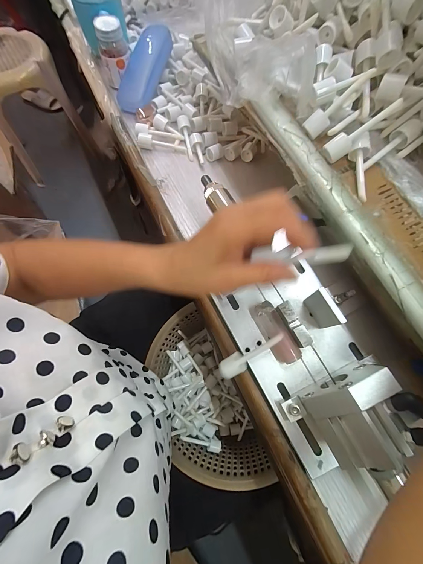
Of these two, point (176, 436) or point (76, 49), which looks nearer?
point (176, 436)

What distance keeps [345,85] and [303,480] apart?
1.332 feet

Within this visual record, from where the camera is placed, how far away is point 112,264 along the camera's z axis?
23.1cm

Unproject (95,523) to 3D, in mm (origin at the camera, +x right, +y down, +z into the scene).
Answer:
(-67, 141, 143)

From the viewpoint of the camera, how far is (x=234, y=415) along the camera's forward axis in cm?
50.5

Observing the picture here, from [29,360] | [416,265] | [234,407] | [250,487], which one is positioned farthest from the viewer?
[234,407]

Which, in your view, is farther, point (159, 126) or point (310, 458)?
point (159, 126)

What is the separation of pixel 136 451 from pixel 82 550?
0.059 meters

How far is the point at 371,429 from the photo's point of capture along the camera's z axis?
0.195 metres

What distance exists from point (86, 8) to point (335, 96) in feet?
1.519

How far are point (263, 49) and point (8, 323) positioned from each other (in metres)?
0.351

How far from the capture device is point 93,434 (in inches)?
6.57

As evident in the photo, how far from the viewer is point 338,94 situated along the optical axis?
26.2 centimetres

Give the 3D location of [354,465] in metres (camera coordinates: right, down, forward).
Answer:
(0.123, 0.158, 0.209)

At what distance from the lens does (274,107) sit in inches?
11.13

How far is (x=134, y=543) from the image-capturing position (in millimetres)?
139

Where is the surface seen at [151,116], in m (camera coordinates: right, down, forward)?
(-0.097, -0.271, 0.420)

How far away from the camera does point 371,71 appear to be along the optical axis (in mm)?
246

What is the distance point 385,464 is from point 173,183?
413 mm

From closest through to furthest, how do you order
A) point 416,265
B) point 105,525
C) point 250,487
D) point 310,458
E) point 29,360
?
point 105,525
point 29,360
point 416,265
point 310,458
point 250,487

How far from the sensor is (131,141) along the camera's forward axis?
0.414m

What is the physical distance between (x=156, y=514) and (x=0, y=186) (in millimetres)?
1039

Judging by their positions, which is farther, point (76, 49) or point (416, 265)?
point (76, 49)
